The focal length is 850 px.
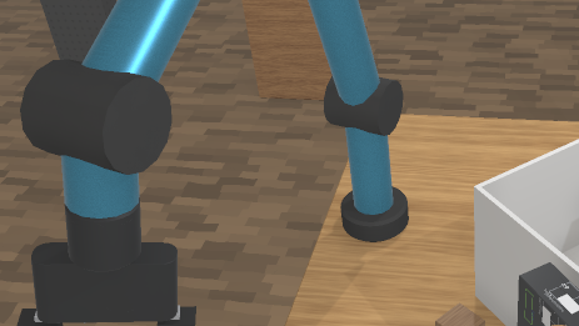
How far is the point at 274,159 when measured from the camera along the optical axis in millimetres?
2975

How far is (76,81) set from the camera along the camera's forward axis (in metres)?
0.60

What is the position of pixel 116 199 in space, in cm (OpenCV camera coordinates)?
(-12.4, 2.6, 63.3)

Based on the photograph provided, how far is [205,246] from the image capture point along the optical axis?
2.65 m

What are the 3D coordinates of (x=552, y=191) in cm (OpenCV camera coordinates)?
(31.2, 3.4, 98.5)

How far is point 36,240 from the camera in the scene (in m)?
2.79

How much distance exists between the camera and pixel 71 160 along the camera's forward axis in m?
0.62

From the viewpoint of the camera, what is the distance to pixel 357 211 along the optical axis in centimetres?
113.3

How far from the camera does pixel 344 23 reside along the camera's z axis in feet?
3.04

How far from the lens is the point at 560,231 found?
40.64 inches

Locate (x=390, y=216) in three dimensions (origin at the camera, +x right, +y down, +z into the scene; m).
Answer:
(0.133, 0.071, 1.114)

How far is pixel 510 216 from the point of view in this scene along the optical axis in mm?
876
